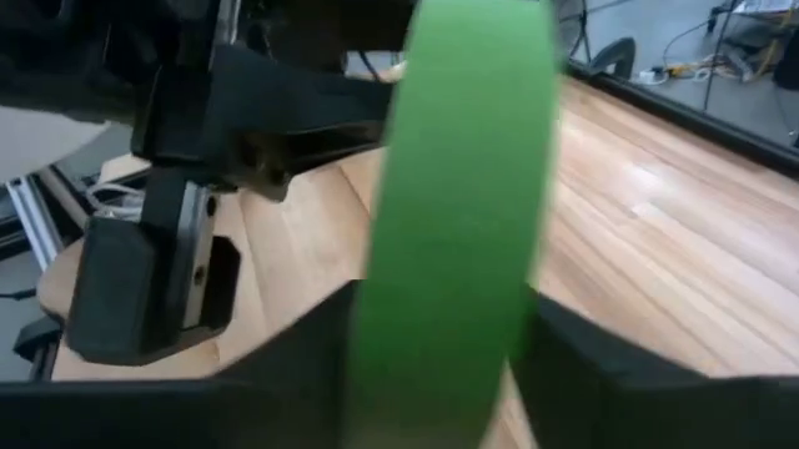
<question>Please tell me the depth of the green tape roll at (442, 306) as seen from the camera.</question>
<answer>about 7 centimeters</answer>
